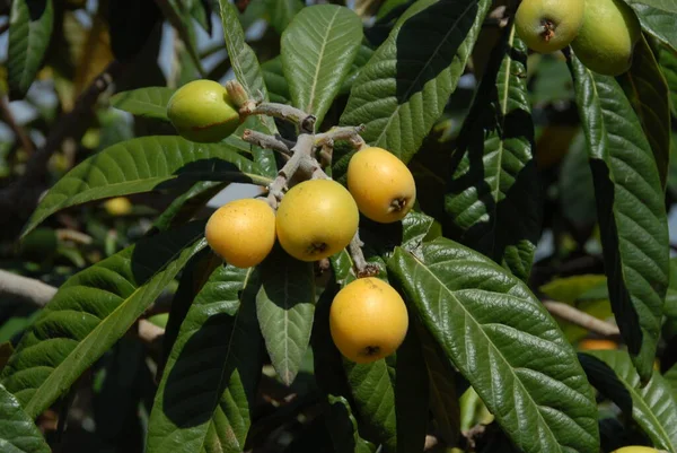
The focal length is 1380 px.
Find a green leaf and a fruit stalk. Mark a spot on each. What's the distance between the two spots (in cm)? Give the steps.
Green leaf: pixel (625, 211), depth ~ 78.2 cm
Fruit stalk: pixel (281, 114), depth ~ 69.4 cm
Offset across the image ~ 19.7 cm
Depth offset = 78.2 - 69.4 = 8.8 cm
Total distance = sqrt(offset across the image**2 + depth offset**2) = sqrt(19.7**2 + 8.8**2) = 21.6 cm
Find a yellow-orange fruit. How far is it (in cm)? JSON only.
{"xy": [368, 320], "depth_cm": 62.4}
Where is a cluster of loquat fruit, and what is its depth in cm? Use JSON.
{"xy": [309, 220], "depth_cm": 61.1}
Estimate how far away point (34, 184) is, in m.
1.111
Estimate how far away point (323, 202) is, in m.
0.615
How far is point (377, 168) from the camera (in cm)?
64.4
